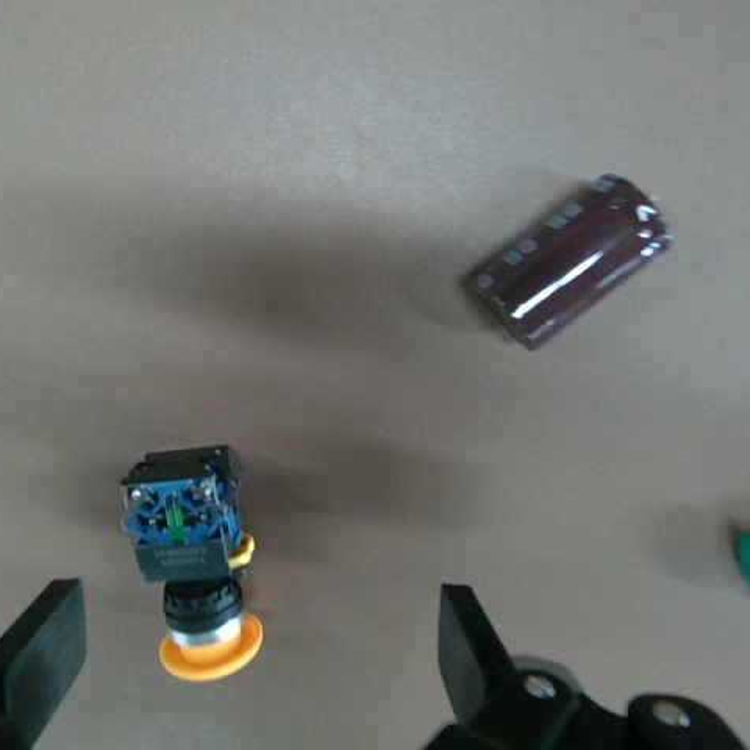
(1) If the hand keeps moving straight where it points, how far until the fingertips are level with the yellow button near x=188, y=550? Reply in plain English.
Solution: Looking down the gripper's axis, the fingertips are behind the yellow button near x=188, y=550 by 43 mm.
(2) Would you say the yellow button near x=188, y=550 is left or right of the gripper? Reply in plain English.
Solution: In this image, the yellow button near x=188, y=550 sits on the gripper's left.
